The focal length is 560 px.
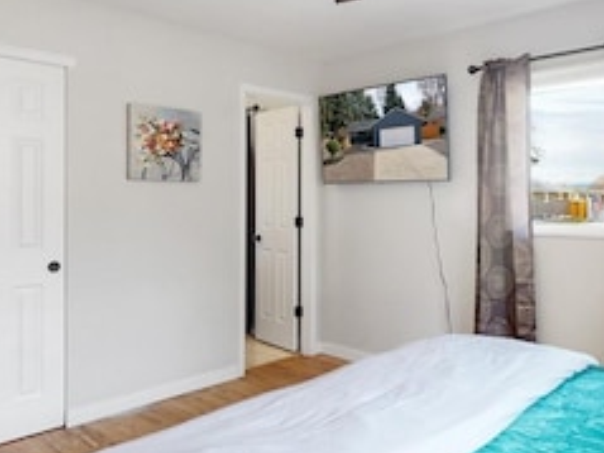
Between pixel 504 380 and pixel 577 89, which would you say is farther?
pixel 577 89

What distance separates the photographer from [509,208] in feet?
10.7

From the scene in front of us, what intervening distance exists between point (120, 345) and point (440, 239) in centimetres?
213

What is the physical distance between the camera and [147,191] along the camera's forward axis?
379cm

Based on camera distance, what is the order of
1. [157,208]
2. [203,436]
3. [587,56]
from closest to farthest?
[203,436] → [587,56] → [157,208]

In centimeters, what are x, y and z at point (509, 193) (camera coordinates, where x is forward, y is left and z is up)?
(325, -129, 20)

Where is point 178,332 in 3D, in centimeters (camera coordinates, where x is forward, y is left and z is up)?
(394, 74, -68)

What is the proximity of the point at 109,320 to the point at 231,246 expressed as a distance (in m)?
0.90

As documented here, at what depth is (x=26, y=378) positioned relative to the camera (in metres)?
3.43

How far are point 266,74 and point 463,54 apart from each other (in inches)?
58.8

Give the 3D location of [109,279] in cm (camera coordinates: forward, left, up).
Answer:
(367, 108, -30)

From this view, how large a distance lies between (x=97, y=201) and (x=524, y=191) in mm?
2544

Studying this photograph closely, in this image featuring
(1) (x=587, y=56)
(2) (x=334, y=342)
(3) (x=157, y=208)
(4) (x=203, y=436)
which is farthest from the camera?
(2) (x=334, y=342)

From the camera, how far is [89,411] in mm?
3603

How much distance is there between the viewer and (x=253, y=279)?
17.5 ft

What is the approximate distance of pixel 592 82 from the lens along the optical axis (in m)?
3.00

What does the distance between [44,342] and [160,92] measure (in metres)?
1.61

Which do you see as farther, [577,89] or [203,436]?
[577,89]

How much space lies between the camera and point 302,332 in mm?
4750

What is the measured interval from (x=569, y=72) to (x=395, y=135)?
1.32 meters

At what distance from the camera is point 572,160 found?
10.3 feet

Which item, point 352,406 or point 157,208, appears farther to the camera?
point 157,208

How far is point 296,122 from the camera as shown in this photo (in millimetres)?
4709
